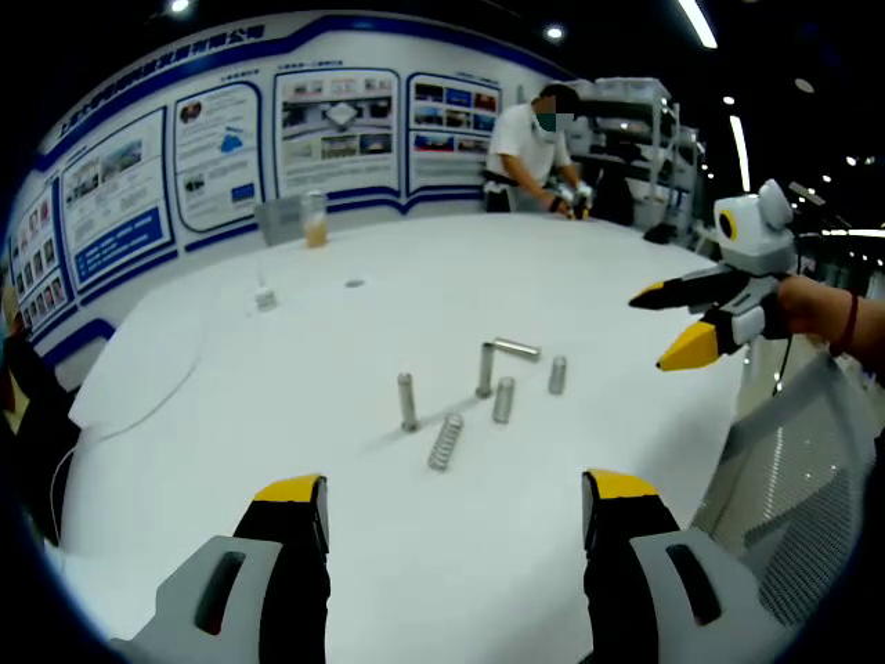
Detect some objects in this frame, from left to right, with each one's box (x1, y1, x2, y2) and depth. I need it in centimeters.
1. wall poster: [274, 69, 398, 198], 159.9 cm
2. clear plastic bottle: [301, 190, 328, 249], 75.7 cm
3. metal pin: [398, 374, 419, 432], 24.2 cm
4. wall poster: [408, 73, 501, 194], 200.2 cm
5. metal spring: [427, 414, 463, 472], 24.5 cm
6. metal pin: [476, 343, 495, 398], 28.1 cm
7. metal pin: [492, 376, 514, 423], 26.6 cm
8. metal pin: [492, 338, 541, 361], 33.4 cm
9. metal pin: [548, 356, 567, 396], 30.8 cm

